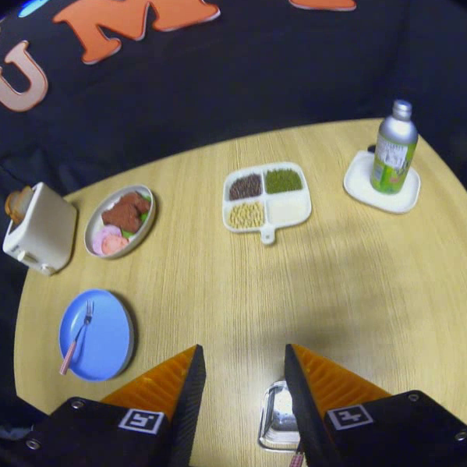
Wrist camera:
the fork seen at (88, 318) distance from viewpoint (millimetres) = 425
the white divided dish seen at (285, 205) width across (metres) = 0.158
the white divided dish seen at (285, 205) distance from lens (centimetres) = 42.4
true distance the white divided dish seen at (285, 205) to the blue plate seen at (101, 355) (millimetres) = 454
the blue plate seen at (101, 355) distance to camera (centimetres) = 37.5
